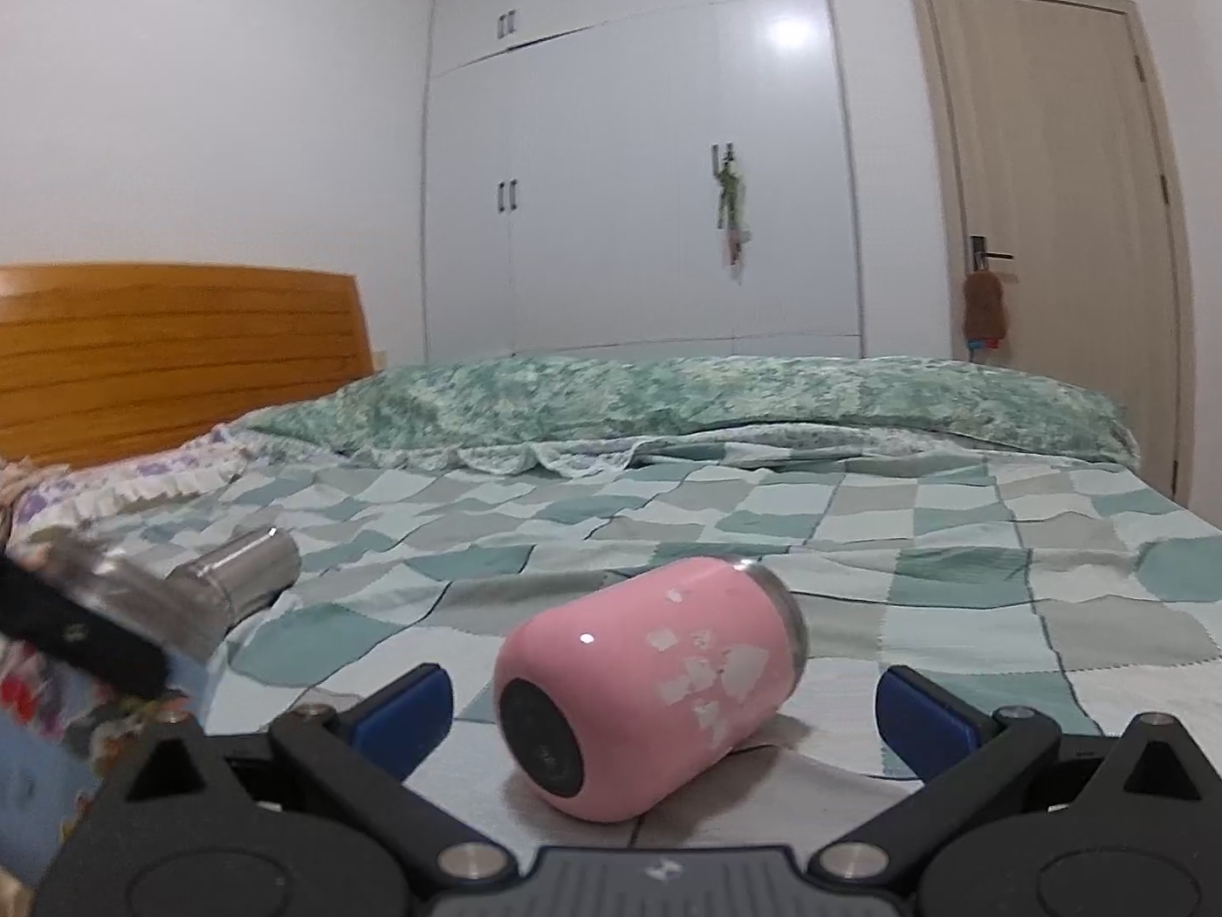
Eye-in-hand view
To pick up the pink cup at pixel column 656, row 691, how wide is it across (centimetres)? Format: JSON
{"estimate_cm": 7.7}
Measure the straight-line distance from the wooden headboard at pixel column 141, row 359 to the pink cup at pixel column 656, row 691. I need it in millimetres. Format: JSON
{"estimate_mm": 1763}
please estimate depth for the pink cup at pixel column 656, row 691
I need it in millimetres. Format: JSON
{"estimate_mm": 206}
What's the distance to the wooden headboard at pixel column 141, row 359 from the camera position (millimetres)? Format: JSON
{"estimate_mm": 1236}
